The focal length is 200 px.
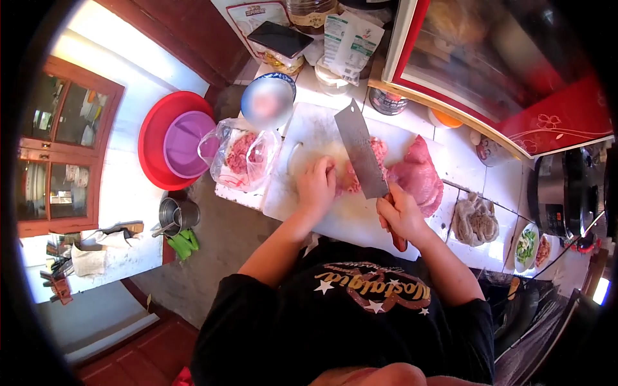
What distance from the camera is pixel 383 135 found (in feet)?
1.484

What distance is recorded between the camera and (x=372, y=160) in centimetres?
34.7

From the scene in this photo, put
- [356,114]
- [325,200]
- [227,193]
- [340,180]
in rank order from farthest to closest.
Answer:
1. [227,193]
2. [340,180]
3. [325,200]
4. [356,114]

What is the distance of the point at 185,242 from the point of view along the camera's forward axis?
137.0cm

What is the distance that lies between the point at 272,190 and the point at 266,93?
10.01 inches

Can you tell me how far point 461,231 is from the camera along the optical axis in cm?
42.7

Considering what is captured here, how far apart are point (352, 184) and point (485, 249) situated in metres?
0.468

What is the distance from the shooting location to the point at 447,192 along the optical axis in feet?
1.434

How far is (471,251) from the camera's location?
421 mm

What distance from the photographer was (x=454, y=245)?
16.98 inches

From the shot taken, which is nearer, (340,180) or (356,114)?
(356,114)

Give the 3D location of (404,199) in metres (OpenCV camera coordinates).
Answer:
(0.143, 0.010, 0.313)

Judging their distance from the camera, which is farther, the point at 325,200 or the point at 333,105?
the point at 333,105

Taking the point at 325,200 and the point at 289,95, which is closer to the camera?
the point at 325,200

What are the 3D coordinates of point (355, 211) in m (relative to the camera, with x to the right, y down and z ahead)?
(0.082, 0.040, 0.437)

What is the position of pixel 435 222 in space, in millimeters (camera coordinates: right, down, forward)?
(300, 75, 442)

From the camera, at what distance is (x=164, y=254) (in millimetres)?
1425

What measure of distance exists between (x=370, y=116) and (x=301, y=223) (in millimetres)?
315

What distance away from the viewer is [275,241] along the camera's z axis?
37.8 centimetres

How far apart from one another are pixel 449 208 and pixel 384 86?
343 mm

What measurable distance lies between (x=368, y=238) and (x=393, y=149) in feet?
0.709

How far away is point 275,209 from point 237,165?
14.9 centimetres

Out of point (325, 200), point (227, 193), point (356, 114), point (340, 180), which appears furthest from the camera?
point (227, 193)
